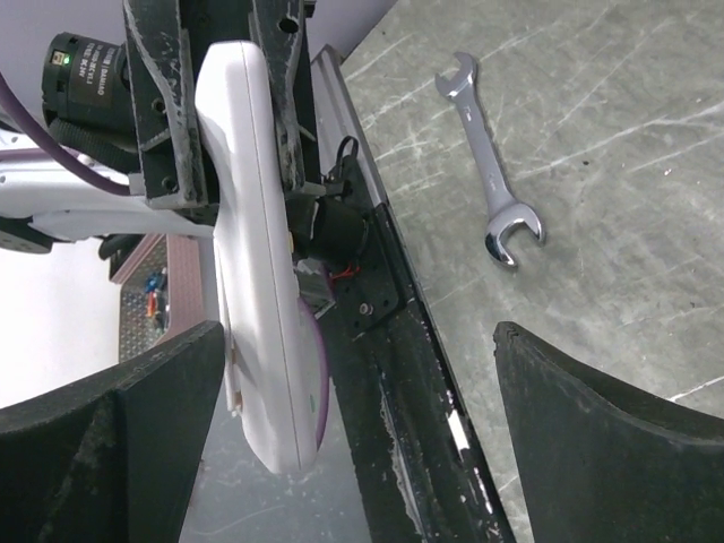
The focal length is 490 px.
Looking down the gripper's axis, the fingertips are behind the wrench near 513,214 by 19.8 centimetres.
Horizontally, the wrench near 513,214 is offset from the gripper to the right.
